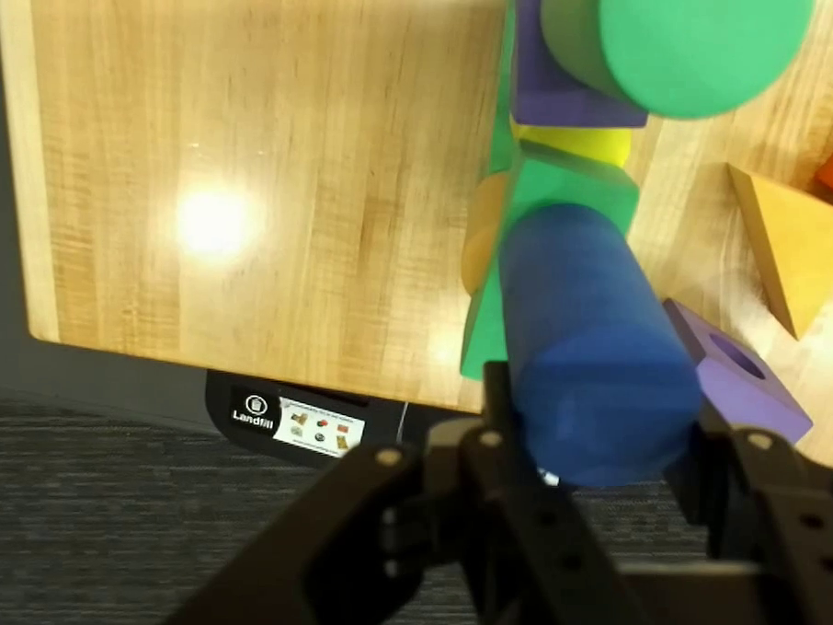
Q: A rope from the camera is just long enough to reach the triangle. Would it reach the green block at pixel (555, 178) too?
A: Yes
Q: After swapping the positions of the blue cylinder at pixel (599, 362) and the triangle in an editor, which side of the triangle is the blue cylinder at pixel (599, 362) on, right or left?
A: Right
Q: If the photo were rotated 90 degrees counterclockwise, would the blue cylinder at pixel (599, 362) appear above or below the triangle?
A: Below
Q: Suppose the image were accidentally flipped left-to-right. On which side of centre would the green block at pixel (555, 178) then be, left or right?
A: Left
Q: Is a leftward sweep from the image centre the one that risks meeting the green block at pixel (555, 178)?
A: No
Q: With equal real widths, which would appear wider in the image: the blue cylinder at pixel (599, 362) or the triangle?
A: The blue cylinder
